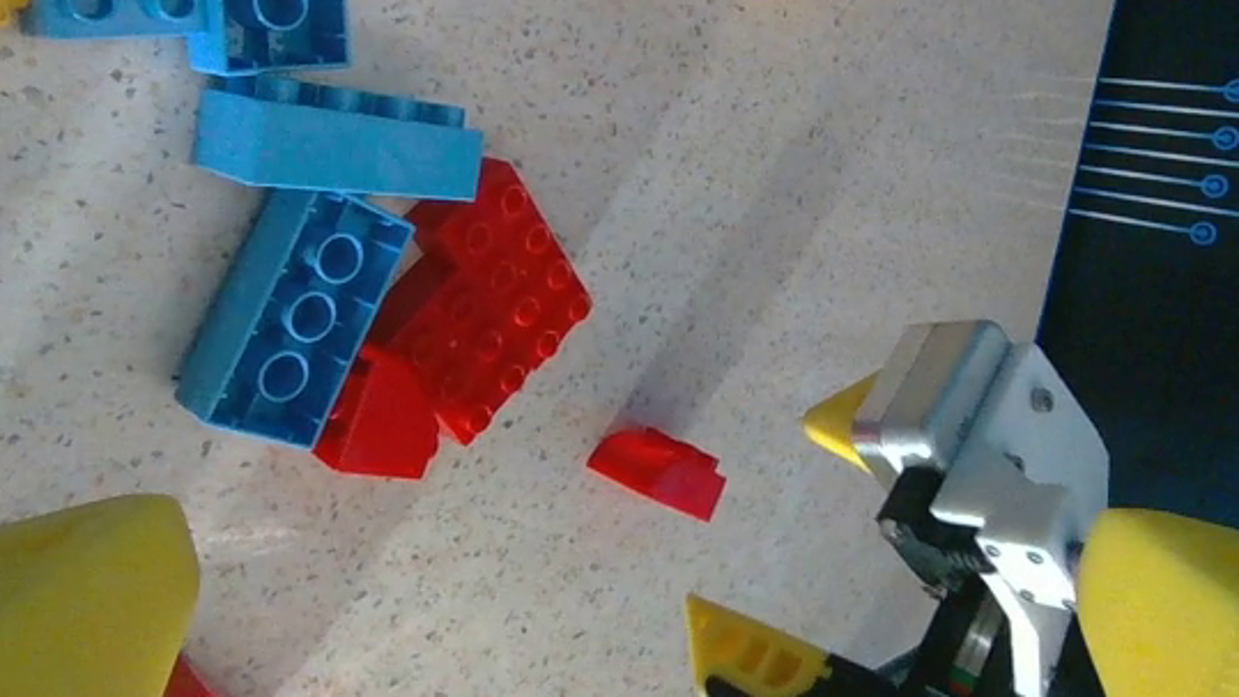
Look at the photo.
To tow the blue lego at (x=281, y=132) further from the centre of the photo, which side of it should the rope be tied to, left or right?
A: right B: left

B

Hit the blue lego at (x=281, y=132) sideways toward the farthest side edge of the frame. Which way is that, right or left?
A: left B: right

B

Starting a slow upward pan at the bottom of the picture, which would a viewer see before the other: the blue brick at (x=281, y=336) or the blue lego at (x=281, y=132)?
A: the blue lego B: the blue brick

B

